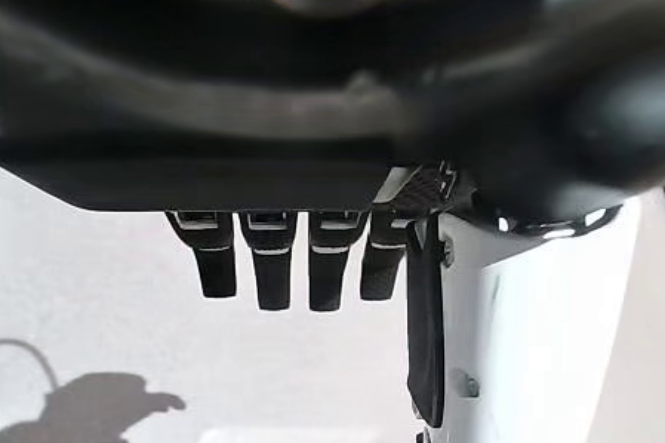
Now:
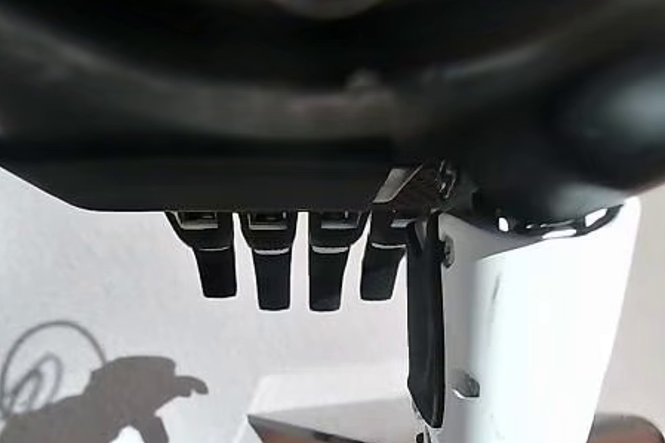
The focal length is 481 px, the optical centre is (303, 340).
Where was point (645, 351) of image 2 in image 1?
[603, 441]
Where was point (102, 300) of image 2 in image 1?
[36, 329]
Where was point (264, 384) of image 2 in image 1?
[208, 438]
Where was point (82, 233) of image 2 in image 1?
[25, 255]
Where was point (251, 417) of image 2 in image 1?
out of view
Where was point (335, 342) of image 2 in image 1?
[289, 401]
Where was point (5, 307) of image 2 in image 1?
out of view
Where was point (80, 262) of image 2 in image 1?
[18, 286]
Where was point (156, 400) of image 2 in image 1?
out of view
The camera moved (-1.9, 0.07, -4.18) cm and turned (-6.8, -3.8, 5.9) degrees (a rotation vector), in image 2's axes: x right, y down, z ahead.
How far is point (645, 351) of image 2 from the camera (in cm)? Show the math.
In image 1: (603, 441)
Lens distortion: small
With the camera's turn undone = (603, 441) rotated by (6.8, 3.8, -5.9) degrees = (651, 352)
Shift in x = 651 − 645 = 6 px, too small to triangulate
Depth ≈ 107.9 cm
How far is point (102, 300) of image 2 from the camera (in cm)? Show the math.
In image 1: (36, 329)
Lens distortion: small
With the camera's turn undone = (36, 329) rotated by (6.8, 3.8, -5.9) degrees = (72, 298)
Shift in x = 72 − 102 = -30 px
Pixels from centre = 72 − 303 = -231 px
Depth = (focal length × move right − pixels from centre × move ahead) ÷ shift = (481 × (-1.9) − (-231) × (-4.18)) ÷ (-30) = (-913.9 − 965.58) ÷ (-30) = -1879.48 ÷ (-30) = 62.6 cm
